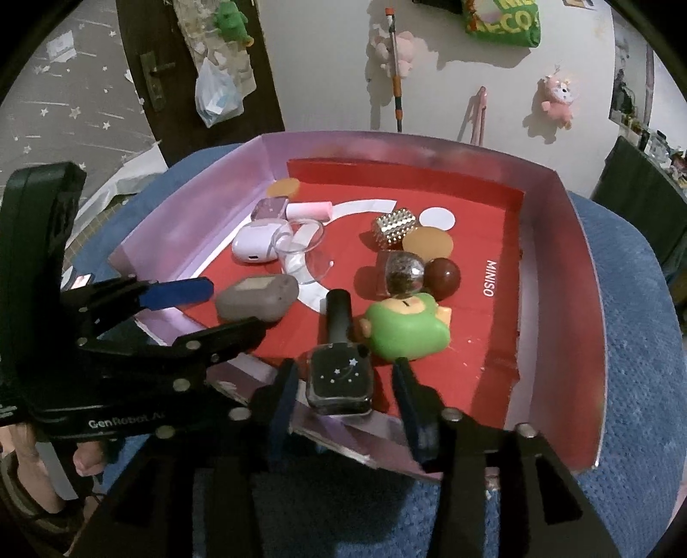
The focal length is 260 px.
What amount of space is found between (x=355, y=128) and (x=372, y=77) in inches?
12.46

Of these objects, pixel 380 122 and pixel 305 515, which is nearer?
pixel 305 515

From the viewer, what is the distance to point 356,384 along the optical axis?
0.12 meters

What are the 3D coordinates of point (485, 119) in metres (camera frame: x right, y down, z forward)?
(0.667, -0.842, 0.892)

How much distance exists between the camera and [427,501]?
9.9 cm

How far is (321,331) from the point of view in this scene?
0.17 m

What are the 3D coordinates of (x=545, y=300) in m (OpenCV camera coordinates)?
(0.139, 0.002, 0.143)

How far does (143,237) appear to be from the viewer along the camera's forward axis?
0.18m

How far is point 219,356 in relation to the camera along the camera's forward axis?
0.12 m

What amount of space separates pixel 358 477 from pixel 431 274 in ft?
0.41

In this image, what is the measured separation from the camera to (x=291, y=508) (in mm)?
103

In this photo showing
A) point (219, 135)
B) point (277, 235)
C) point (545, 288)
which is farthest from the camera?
point (219, 135)

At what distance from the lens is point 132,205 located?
1.336ft

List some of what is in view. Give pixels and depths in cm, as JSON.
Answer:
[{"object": "dark bottle", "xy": [341, 378], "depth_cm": 12.5}]

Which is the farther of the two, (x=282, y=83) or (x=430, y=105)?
(x=282, y=83)

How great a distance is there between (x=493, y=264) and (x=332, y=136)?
19.4 cm

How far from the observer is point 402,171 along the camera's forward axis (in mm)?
226

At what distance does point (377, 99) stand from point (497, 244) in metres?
1.25
